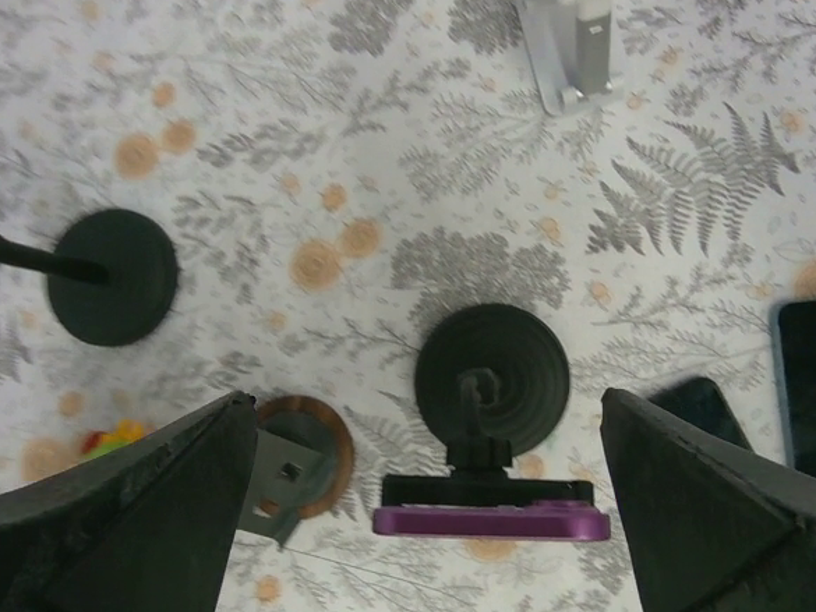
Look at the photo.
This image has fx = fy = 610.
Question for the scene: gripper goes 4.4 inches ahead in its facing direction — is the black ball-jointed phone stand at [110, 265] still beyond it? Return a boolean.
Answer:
true
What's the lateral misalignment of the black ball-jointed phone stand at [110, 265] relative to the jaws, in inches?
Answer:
left 9.9 inches
